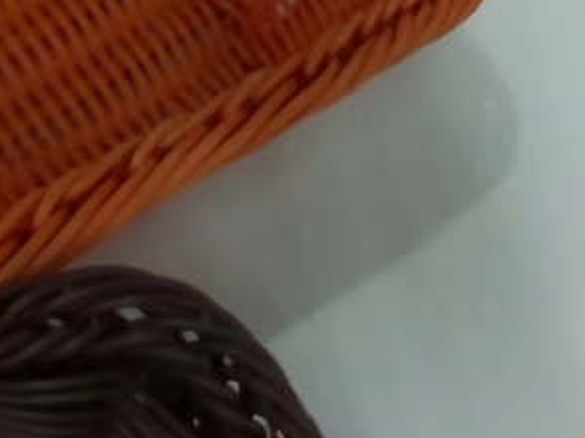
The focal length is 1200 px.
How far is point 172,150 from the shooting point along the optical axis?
25.7 centimetres

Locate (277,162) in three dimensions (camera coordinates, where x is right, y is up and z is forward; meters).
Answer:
(-0.004, 0.017, 0.359)

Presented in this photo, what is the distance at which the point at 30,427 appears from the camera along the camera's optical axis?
24.7 cm

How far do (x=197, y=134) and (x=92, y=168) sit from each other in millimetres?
24

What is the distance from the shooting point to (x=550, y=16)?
15.75 inches

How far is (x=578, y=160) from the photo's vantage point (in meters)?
0.379

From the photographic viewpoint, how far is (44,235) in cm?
24.2

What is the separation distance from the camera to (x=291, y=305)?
0.342m

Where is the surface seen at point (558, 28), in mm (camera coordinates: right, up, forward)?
(86, 62, 398)

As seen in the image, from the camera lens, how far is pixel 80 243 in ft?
0.806

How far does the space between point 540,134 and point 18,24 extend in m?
0.164

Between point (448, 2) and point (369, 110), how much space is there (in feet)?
0.284

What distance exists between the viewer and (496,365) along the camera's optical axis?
346mm

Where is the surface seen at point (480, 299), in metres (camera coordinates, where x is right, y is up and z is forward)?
(0.053, -0.023, 0.354)

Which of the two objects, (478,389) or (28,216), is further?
(478,389)

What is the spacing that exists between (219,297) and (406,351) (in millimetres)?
54

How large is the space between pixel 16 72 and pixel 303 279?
0.340ft

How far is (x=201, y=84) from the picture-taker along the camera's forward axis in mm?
358

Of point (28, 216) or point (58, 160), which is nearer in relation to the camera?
point (28, 216)

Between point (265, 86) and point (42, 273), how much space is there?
0.221 ft

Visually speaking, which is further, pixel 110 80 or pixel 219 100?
pixel 110 80
